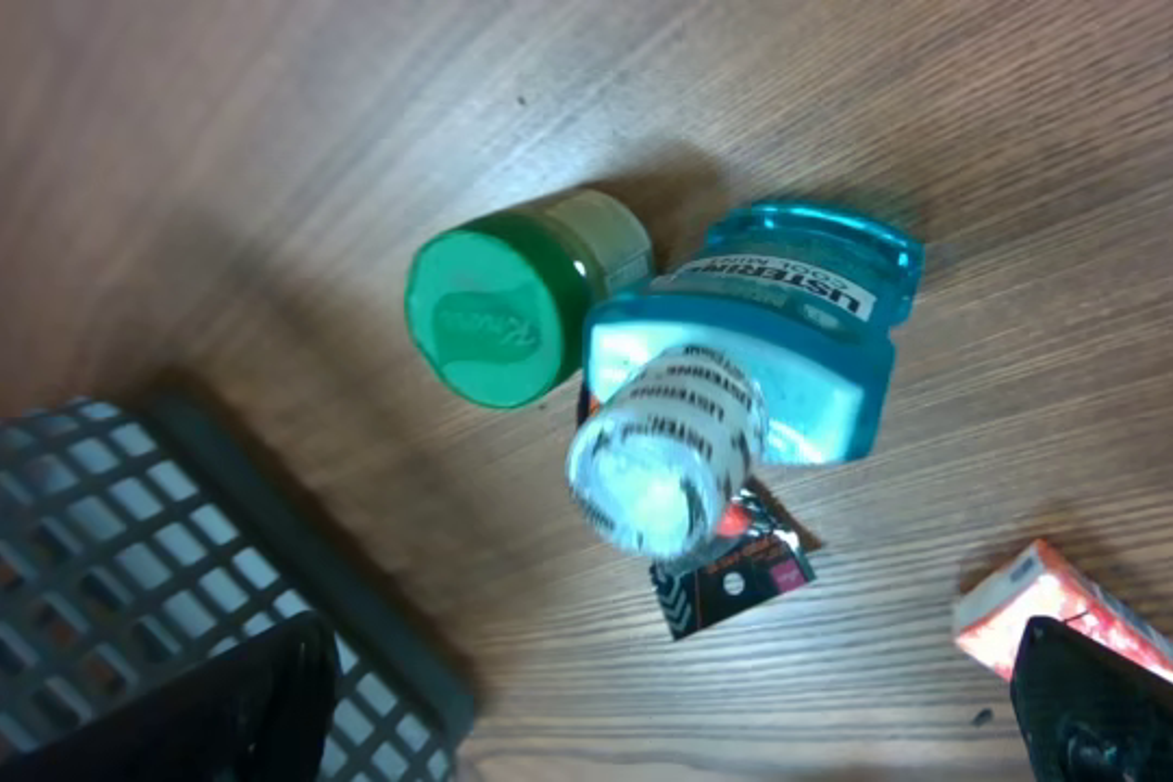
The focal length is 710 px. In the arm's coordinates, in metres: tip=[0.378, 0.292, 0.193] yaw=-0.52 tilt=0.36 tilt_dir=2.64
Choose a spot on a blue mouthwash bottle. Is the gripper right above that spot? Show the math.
Blue mouthwash bottle: at (737, 348)
Going straight down, the gripper lands at: (775, 451)
Offset right in the picture: about -0.013 m
Offset up in the picture: about 0.015 m
Picture right, in the arm's axes = (cos(yaw), sin(yaw)) = (cos(-0.52), sin(-0.52)) = (0.868, -0.497)
Picture up, in the arm's axes = (-sin(yaw), cos(yaw)) = (0.497, 0.868)
Move = offset right * picture right + offset up * picture up = -0.013 * (0.868, -0.497) + 0.015 * (0.497, 0.868) = (-0.004, 0.019) m
Target = tip + move = (0.378, 0.292) + (-0.004, 0.019) = (0.374, 0.311) m
Length of the move = sqrt((-0.004)^2 + 0.019^2) = 0.019 m
Lined up (within 0.02 m)? 0.019 < 0.02, so yes
